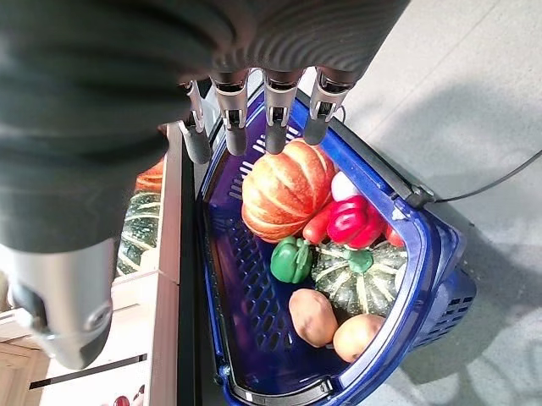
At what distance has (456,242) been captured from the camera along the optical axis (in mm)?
214

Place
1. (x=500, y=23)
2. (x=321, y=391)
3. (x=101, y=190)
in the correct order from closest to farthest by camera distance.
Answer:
(x=101, y=190) < (x=321, y=391) < (x=500, y=23)

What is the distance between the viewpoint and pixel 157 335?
0.337 m

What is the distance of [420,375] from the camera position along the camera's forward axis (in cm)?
48.8

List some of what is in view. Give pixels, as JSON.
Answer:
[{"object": "orange pumpkin", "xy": [283, 187]}, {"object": "green pepper", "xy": [292, 260]}]

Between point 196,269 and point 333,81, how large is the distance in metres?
0.398

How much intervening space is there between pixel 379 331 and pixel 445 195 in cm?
40.7

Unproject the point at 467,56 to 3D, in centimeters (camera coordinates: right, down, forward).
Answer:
(45.2, -35.2, 58.0)

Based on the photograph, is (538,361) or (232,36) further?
(538,361)

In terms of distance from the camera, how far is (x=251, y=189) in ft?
1.575

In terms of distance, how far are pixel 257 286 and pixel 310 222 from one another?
0.148 metres

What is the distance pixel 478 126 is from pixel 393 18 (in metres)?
0.603

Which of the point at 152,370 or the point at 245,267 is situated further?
the point at 245,267

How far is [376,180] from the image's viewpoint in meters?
0.245

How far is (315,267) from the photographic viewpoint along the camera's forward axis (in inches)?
19.44

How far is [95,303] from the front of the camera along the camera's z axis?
6.9 centimetres

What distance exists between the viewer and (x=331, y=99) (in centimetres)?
13.0

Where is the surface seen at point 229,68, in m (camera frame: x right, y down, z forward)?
(-0.009, -0.046, 0.083)
